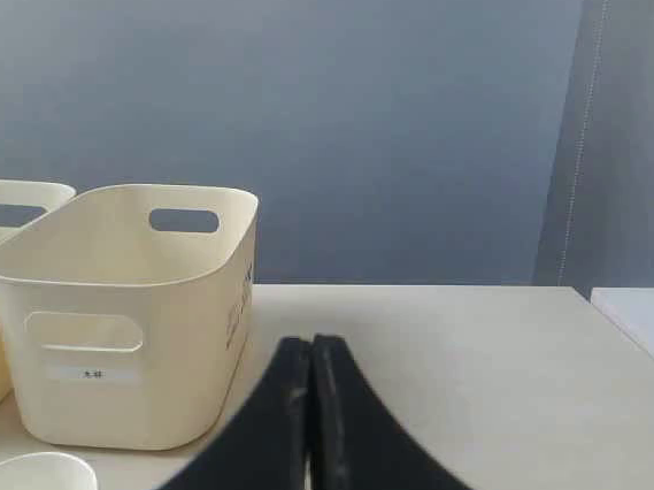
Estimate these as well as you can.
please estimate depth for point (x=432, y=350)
roughly 56.9 centimeters
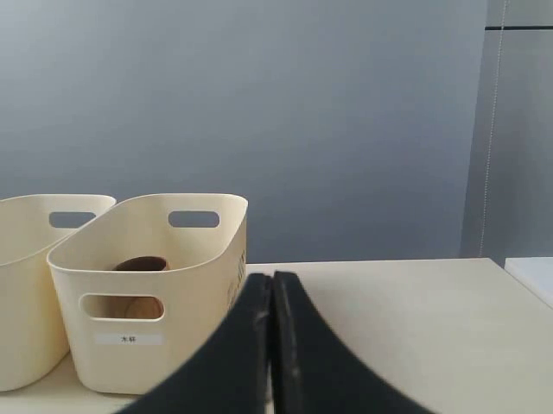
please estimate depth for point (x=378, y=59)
roughly 84.9 centimeters
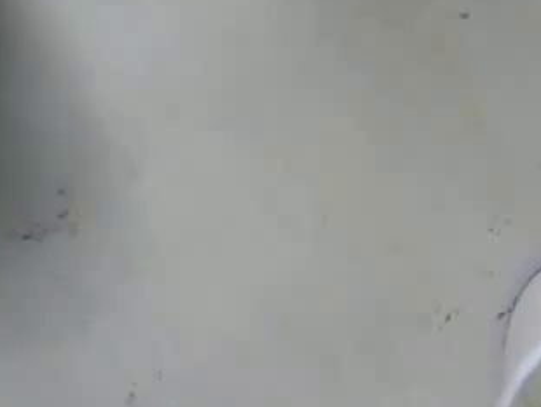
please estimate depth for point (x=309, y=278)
roughly 22.7 centimeters
